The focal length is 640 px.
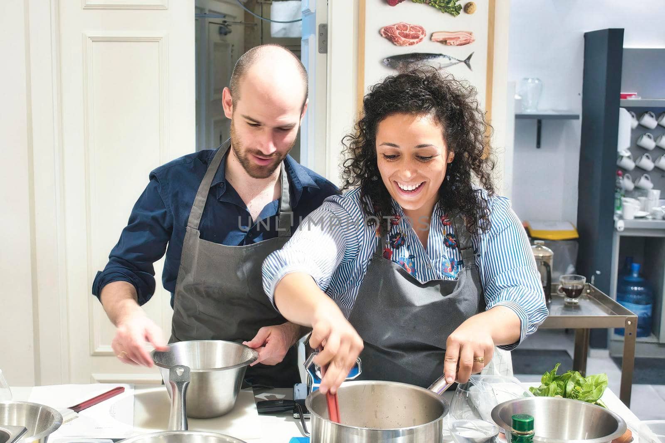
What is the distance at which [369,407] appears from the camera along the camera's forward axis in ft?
3.96

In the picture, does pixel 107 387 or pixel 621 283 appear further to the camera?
pixel 621 283

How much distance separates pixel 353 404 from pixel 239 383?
0.26 meters

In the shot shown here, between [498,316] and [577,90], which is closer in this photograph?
[498,316]

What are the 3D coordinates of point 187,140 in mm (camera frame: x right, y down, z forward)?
(-616, -346, 2721)

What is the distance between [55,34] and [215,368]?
6.41 ft

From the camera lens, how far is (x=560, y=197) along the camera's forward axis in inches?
170

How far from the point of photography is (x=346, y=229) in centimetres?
152

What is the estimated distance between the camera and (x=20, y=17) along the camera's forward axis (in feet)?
8.38

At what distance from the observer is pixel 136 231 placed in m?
1.69

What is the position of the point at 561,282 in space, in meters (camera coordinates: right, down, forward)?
(1.04, 0.28, 2.91)

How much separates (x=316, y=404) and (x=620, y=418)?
515 mm

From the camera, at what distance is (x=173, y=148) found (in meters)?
2.72

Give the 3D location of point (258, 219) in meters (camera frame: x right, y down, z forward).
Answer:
(-0.19, -0.01, 1.69)

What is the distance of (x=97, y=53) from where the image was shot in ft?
8.70

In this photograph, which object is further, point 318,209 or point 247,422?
point 318,209

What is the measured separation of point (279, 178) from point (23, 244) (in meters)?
1.47

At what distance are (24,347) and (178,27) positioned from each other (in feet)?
4.93

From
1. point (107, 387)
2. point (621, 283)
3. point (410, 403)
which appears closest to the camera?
point (410, 403)

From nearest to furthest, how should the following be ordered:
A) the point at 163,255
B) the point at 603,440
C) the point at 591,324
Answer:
the point at 603,440
the point at 163,255
the point at 591,324

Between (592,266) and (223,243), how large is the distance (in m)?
3.07

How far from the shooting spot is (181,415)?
3.73 ft

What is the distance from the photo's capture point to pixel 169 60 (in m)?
2.69
